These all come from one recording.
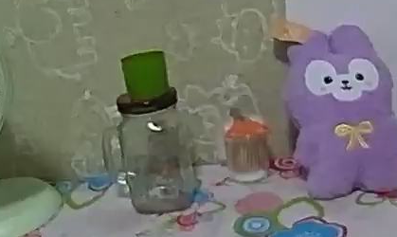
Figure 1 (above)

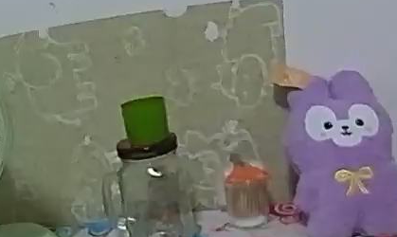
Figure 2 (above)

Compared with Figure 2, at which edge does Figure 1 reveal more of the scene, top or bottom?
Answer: Bottom.
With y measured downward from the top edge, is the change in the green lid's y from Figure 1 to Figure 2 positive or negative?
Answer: Positive.
